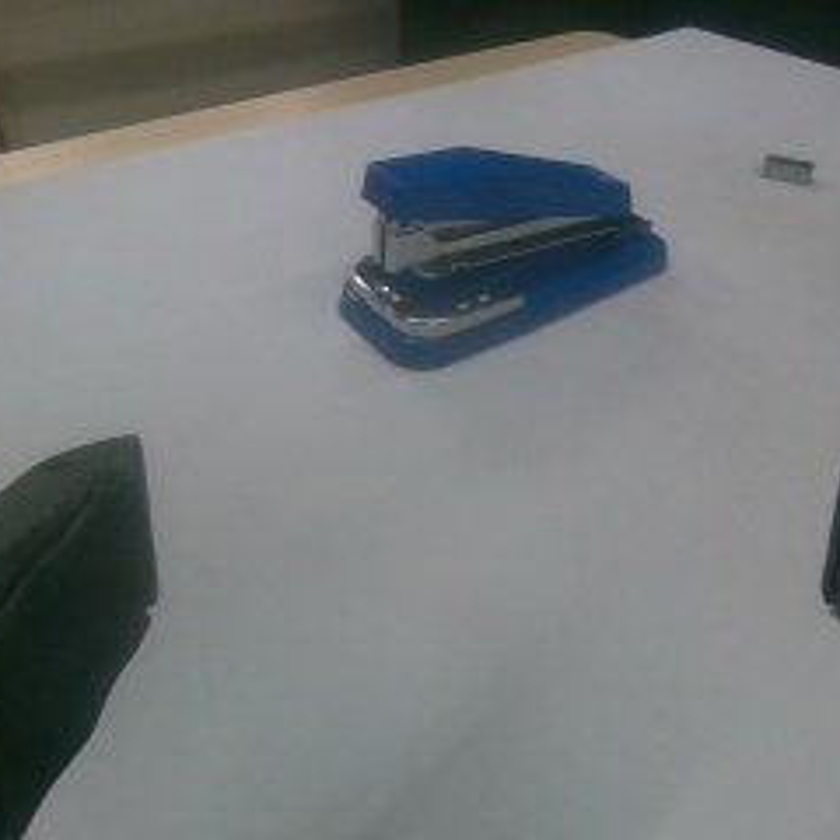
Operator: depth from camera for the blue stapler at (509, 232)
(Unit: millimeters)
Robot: 277
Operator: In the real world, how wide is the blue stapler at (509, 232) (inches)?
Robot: 2.7
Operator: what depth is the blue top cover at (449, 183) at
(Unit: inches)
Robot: 9.6
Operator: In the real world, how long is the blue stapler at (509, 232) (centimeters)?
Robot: 11.3
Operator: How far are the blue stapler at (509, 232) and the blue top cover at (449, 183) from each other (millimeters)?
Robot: 41
